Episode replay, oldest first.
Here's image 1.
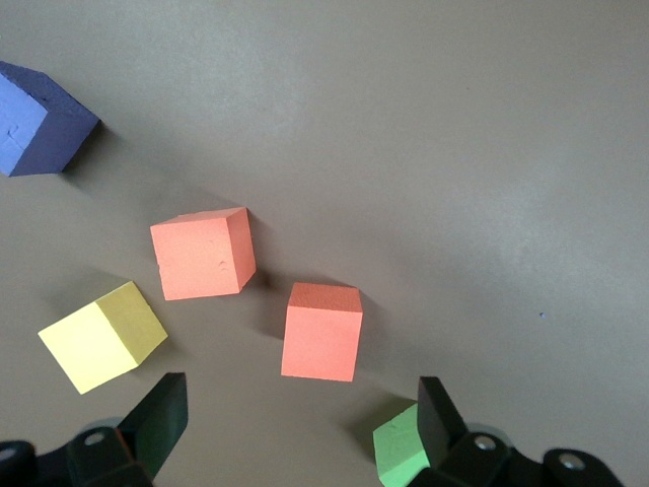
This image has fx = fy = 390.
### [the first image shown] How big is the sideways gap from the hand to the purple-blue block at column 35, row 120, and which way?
left 200 mm

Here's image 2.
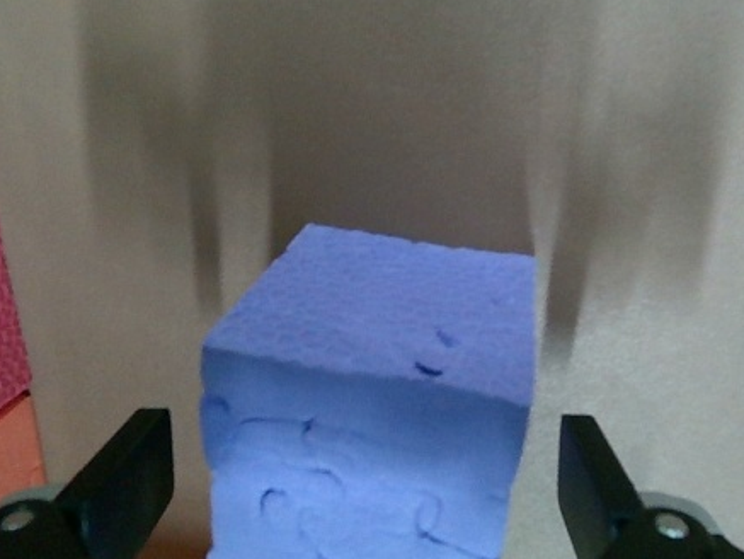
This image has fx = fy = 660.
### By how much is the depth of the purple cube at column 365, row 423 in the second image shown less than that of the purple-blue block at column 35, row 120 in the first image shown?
167 mm

